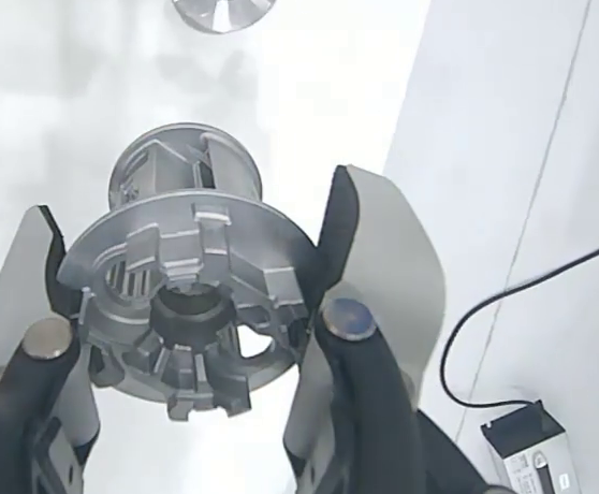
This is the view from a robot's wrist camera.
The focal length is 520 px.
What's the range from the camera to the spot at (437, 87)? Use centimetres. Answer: 82 cm.
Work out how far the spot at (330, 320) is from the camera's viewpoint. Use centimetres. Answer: 9 cm.
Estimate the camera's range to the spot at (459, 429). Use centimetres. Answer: 105 cm.
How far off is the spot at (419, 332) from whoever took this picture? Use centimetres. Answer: 10 cm.
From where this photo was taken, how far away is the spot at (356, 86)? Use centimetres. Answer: 23 cm.
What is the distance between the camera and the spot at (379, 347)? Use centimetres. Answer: 9 cm.
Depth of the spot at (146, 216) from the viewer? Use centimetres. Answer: 10 cm.
